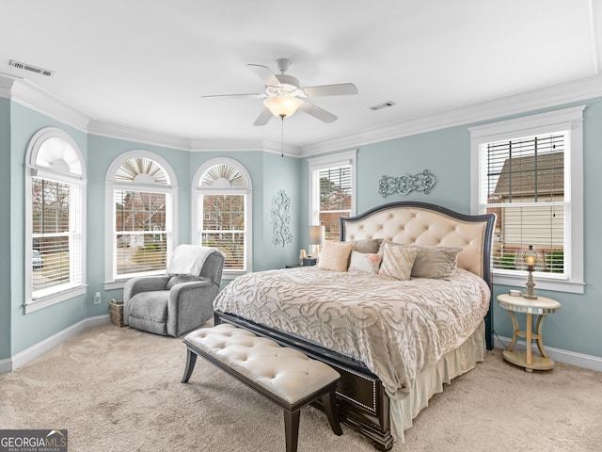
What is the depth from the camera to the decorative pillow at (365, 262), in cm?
381.2
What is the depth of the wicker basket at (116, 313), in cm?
445.7
